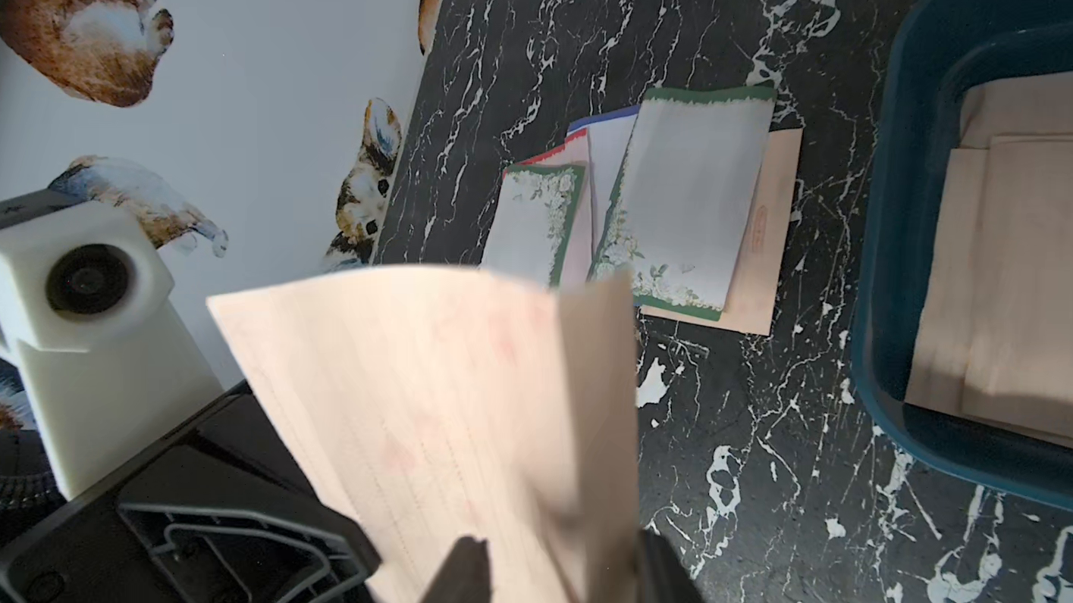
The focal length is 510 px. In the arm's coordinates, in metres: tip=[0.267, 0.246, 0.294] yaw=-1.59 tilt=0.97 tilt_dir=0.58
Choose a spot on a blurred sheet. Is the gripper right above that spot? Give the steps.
Blurred sheet: at (440, 392)
Where the gripper would land: (867, 474)
Error right in the image ~ -0.019 m
Error up in the image ~ 0.029 m
Image right, in the arm's axes = (cos(yaw), sin(yaw)) = (cos(-1.59), sin(-1.59)) = (-0.019, -1.000)
Image up, in the arm's axes = (-sin(yaw), cos(yaw)) = (1.000, -0.019)
Move = error right * image right + error up * image up = -0.019 * (-0.019, -1.000) + 0.029 * (1.000, -0.019) = (0.029, 0.018) m
Goal = tip + move = (0.267, 0.246) + (0.029, 0.018) = (0.296, 0.264) m
Length of the move = sqrt(0.029**2 + 0.018**2) = 0.034 m
Lined up (within 0.02 m)? 0.034 >= 0.02, so no
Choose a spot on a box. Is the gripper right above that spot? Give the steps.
Box: at (882, 248)
Where the gripper would land: (867, 474)
Error right in the image ~ 0.033 m
Error up in the image ~ 0.109 m
Image right, in the arm's axes = (cos(yaw), sin(yaw)) = (cos(-1.59), sin(-1.59)) = (-0.019, -1.000)
Image up, in the arm's axes = (-sin(yaw), cos(yaw)) = (1.000, -0.019)
Move = error right * image right + error up * image up = 0.033 * (-0.019, -1.000) + 0.109 * (1.000, -0.019) = (0.108, -0.035) m
Goal = tip + move = (0.267, 0.246) + (0.108, -0.035) = (0.375, 0.211) m
Length of the move = sqrt(0.108**2 + (-0.035)**2) = 0.114 m
Lined up (within 0.02 m)? 0.114 >= 0.02, so no
